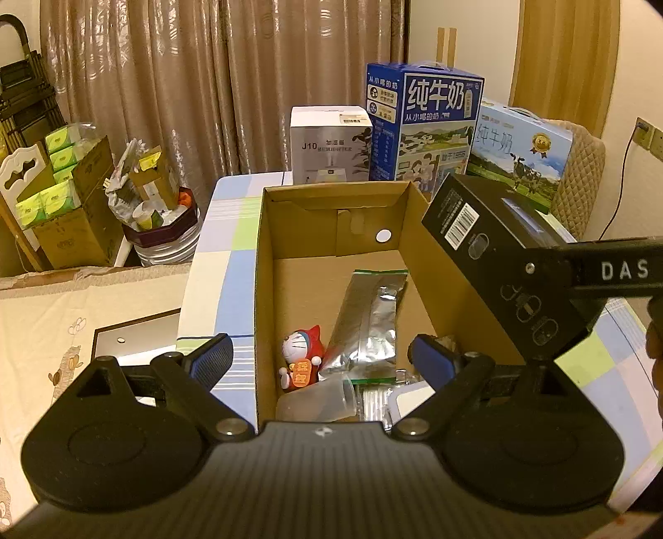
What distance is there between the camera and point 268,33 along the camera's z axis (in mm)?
1117

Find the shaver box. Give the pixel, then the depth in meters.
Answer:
[489,249], 0.155 meters

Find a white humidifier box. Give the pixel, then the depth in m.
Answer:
(327,145), 0.479 m

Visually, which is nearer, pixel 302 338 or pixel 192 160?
pixel 302 338

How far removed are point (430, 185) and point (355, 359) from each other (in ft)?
1.352

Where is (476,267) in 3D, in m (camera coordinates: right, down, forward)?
(0.088, 0.003, 0.163)

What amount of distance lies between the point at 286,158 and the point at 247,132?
25.2 centimetres

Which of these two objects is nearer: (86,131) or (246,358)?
(246,358)

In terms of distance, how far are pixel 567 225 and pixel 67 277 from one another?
1.802 m

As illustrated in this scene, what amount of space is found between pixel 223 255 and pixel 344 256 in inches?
7.85

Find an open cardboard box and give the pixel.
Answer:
[265, 265]

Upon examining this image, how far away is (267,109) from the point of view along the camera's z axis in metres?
1.383

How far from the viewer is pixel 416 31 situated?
41.26 inches

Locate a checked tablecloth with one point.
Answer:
(224, 249)

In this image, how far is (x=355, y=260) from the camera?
1.596ft

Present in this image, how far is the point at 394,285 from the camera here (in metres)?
0.384

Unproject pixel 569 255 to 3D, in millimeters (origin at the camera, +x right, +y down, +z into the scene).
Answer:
(94, -3, 91)

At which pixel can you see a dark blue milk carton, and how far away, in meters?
[423,125], 0.472 meters

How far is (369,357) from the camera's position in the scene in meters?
0.305

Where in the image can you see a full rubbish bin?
[162, 224]

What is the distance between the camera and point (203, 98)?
128.0 centimetres

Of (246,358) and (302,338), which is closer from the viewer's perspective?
(302,338)

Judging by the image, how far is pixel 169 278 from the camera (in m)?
0.828
